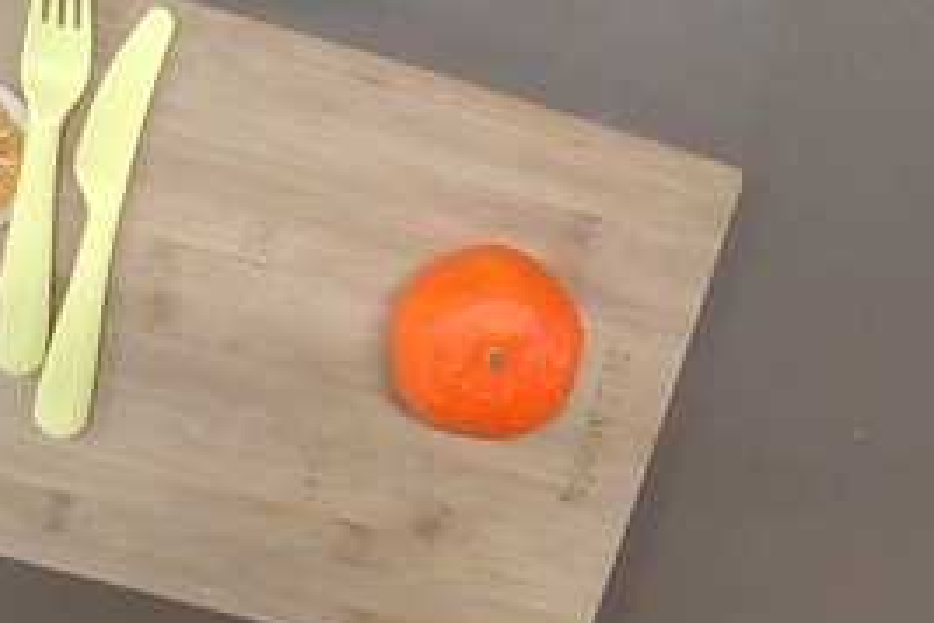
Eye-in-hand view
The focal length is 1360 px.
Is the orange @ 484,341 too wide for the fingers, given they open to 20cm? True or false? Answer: false
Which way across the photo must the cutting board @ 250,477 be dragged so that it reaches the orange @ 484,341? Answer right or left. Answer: right
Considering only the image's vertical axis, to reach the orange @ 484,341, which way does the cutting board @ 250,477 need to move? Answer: up
